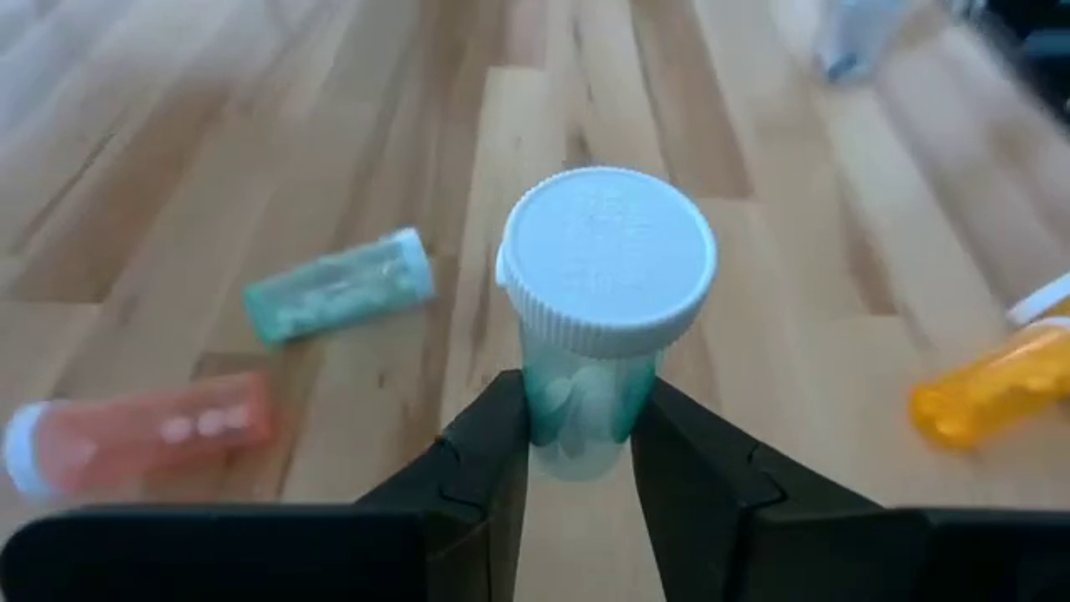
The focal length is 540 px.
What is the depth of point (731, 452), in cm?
7.2
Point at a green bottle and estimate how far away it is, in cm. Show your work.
Location: (335, 288)
Endpoints: (251, 323), (429, 259)
Size in the image = sqrt((429 - 251)**2 + (323 - 259)**2) = 189 px
Actual size ~ 6.5 cm
Distance from the camera = focal length * actual size / size in the image = 540 * 6.5 / 189 = 18.6 cm
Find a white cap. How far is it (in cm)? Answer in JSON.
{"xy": [606, 265], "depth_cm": 6.3}
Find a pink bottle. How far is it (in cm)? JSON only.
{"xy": [151, 430], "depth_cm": 15.9}
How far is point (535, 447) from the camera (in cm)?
10.2
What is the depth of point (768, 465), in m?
0.07
